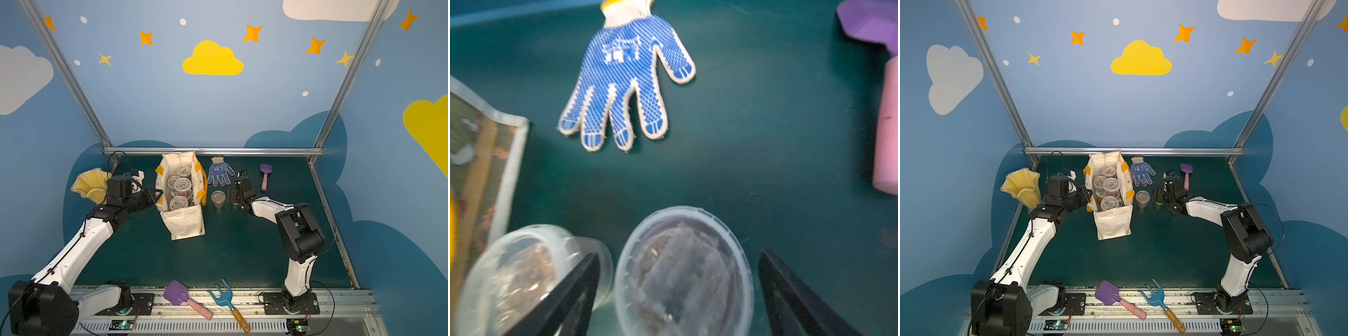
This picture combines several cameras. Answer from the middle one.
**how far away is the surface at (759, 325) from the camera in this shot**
~0.138m

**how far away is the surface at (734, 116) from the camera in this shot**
~0.191m

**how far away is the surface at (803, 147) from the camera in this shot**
~0.170m

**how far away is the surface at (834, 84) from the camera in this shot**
~0.184m

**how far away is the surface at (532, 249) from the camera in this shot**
~0.120m

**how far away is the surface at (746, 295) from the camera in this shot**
~0.097m

